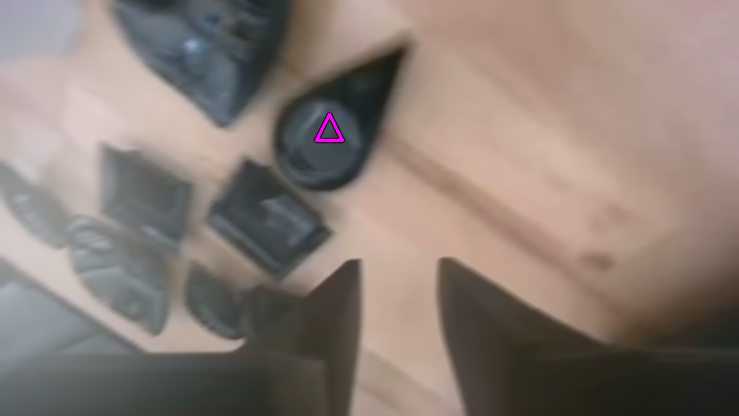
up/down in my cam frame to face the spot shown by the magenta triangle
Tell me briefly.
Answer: The answer is up.
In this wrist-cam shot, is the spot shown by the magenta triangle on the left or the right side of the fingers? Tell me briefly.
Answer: The answer is left.
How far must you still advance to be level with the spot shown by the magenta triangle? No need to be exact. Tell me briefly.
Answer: Still 3 inches.
